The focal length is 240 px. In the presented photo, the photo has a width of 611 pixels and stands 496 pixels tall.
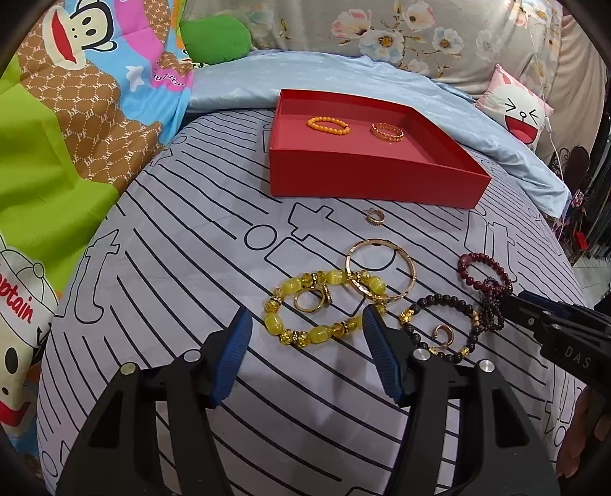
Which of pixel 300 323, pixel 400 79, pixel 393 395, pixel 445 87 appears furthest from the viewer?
pixel 445 87

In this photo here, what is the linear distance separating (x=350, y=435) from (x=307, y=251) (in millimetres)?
130

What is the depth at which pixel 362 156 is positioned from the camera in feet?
0.590

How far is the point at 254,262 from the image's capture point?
6.57 inches

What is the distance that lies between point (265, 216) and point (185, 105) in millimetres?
325

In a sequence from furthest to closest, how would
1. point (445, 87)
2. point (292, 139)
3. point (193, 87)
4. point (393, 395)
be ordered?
point (445, 87) → point (193, 87) → point (292, 139) → point (393, 395)

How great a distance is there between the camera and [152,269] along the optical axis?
0.500ft

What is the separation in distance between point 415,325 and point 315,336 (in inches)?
2.80

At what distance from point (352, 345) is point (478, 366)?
0.276ft

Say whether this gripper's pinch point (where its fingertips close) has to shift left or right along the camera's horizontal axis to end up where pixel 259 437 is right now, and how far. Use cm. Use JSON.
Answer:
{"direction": "left", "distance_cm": 2.5}

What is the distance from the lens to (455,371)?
65 mm

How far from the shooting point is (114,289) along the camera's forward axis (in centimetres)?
13.6

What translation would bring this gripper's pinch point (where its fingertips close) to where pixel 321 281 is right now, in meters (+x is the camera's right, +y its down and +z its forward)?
(0.011, -0.012, 0.029)

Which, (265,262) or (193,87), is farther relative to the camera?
(193,87)

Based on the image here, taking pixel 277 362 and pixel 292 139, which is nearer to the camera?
pixel 277 362

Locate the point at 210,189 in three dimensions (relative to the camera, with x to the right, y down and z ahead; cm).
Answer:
(-9.5, -5.9, 21.6)

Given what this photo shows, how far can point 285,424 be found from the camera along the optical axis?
0.331 ft

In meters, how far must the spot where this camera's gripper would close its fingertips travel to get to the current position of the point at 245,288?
0.047

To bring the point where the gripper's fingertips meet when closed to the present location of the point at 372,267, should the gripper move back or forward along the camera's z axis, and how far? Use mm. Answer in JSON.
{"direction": "forward", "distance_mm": 41}

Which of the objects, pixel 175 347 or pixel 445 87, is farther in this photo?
pixel 445 87

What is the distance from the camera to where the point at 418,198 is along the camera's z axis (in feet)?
0.718

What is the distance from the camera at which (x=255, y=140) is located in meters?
0.288

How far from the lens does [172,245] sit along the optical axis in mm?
168

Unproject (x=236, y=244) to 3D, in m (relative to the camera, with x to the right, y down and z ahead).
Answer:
(-0.053, -0.003, 0.175)

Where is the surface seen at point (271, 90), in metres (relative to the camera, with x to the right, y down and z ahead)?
(-0.060, -0.280, 0.346)

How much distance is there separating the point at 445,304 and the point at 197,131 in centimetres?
38.7

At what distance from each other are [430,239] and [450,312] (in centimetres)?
7.3
